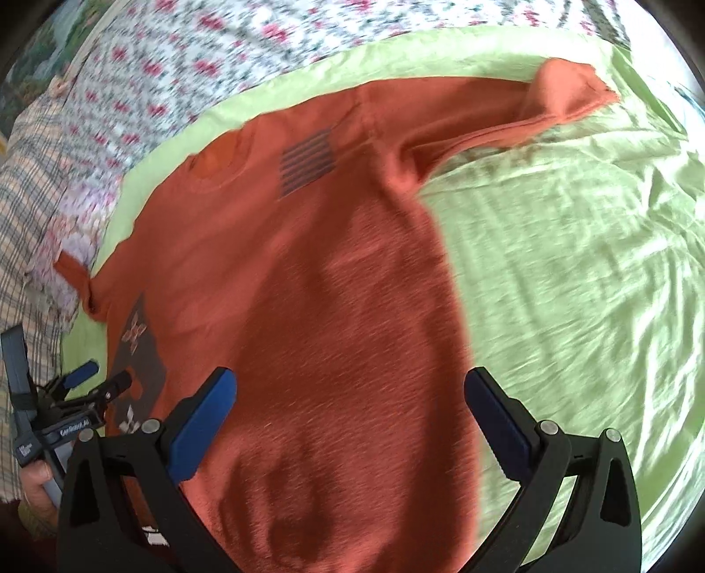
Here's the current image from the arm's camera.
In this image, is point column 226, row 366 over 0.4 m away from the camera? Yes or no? no
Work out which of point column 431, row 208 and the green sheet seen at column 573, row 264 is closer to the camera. the green sheet seen at column 573, row 264
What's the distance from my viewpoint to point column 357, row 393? 0.155 m
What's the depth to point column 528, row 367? 0.127 m
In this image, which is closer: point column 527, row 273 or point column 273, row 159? point column 527, row 273
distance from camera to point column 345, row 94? 0.279 m
